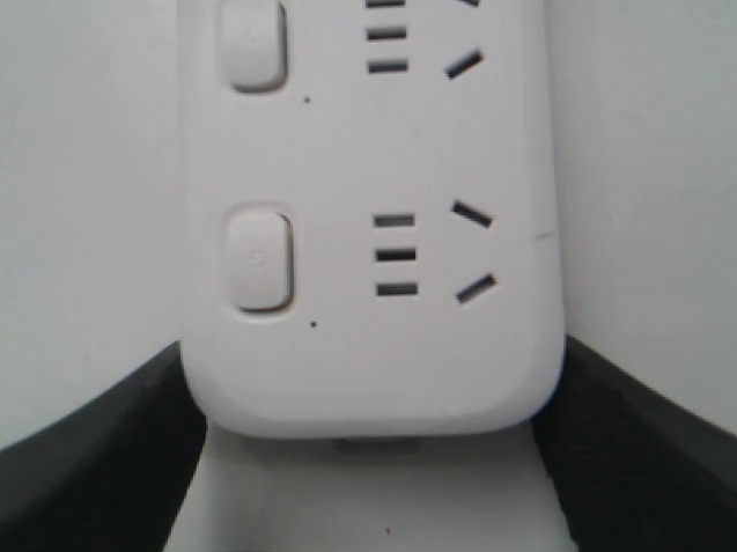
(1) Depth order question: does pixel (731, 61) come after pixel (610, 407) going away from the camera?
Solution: yes
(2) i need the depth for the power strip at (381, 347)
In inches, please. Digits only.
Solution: 3.8
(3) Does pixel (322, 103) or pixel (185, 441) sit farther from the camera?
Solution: pixel (322, 103)
